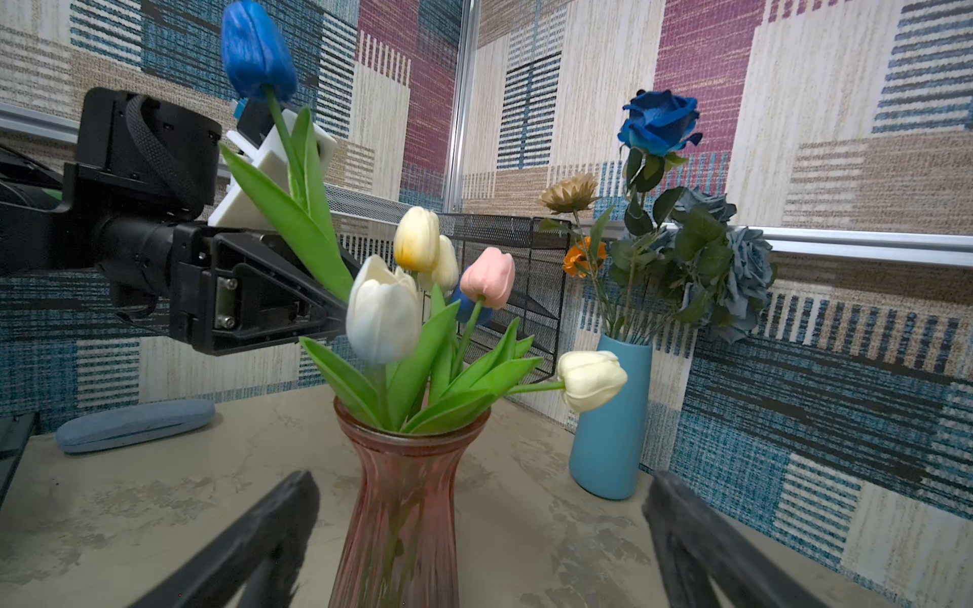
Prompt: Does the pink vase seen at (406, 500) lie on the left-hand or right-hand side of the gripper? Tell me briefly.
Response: Looks like left.

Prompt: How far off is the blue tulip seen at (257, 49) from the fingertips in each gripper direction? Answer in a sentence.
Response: Shift 110 mm to the left, 115 mm up and 146 mm forward.

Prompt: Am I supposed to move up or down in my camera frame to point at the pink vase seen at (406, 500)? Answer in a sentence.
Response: Head down to aim at the pink vase seen at (406, 500).

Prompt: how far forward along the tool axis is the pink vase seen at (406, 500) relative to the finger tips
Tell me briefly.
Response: Around 68 mm forward.

